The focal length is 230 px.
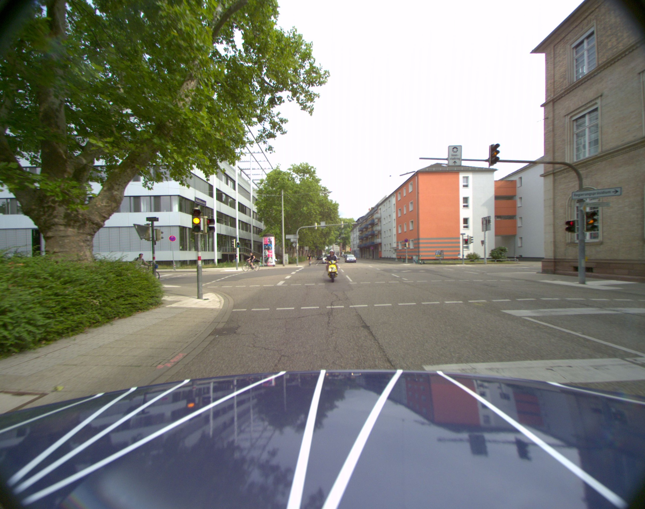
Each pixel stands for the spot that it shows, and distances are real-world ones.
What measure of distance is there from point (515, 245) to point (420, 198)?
15.7 metres

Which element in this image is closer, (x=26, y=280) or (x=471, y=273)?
(x=26, y=280)

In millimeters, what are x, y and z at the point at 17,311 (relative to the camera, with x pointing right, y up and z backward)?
(-4824, -849, -3564)

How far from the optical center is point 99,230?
209 inches

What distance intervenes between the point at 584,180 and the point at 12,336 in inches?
800

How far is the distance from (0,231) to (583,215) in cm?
5391

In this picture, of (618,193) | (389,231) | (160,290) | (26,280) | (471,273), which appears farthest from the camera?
(389,231)

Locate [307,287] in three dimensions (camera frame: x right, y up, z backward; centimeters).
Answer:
(-80, -151, -1126)

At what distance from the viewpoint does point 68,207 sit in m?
4.91

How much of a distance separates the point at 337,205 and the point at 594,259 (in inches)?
1197

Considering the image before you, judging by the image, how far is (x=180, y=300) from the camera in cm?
838

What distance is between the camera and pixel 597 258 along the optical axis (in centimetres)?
1109

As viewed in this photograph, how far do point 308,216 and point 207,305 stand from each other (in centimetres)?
3110

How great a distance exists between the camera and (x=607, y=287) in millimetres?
9274

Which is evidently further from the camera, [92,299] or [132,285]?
[132,285]

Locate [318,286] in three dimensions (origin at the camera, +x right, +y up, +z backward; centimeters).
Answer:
(-27, -147, -1144)

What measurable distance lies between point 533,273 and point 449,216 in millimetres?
15959

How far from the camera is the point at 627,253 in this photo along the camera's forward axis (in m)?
10.00

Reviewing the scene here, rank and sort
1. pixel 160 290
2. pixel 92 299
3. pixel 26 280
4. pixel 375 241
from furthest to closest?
pixel 375 241 > pixel 160 290 > pixel 92 299 > pixel 26 280

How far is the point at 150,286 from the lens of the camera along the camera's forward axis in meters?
6.24

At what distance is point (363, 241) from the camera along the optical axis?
2971 inches

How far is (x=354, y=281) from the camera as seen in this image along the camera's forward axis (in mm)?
12497

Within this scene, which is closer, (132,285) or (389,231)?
(132,285)
